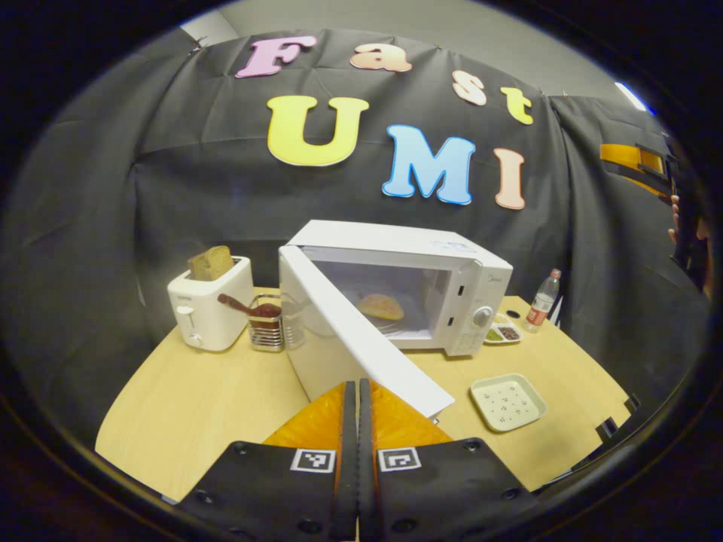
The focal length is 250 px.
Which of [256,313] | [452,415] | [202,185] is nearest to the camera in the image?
[452,415]

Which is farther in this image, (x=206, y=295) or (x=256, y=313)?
(x=256, y=313)

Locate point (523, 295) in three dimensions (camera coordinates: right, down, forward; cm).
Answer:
(84.1, 14.1, 104.6)

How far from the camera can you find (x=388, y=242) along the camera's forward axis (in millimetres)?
480

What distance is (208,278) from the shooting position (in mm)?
433

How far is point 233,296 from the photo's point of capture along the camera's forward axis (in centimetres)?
47.4

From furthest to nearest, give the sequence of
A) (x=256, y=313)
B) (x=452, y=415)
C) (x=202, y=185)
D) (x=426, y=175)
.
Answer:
(x=426, y=175)
(x=202, y=185)
(x=256, y=313)
(x=452, y=415)

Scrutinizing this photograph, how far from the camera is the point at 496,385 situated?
414mm

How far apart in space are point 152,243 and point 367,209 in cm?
80.7

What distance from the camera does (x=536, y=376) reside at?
1.395ft

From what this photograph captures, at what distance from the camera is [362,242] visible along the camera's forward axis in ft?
1.490

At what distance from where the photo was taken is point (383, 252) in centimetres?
42.1

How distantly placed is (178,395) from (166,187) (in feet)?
2.405

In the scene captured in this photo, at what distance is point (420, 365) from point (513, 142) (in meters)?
1.117

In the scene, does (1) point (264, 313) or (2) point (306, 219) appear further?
(2) point (306, 219)

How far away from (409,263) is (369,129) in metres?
0.614

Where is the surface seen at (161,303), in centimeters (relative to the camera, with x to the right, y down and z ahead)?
(-80.2, 14.7, 71.3)

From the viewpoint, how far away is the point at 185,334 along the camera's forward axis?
39.9 cm

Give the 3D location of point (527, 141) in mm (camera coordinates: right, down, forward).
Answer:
(805, -709, 789)

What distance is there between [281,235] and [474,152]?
0.835 meters

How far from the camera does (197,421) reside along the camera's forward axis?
25.1 cm

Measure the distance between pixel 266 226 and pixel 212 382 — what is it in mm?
555
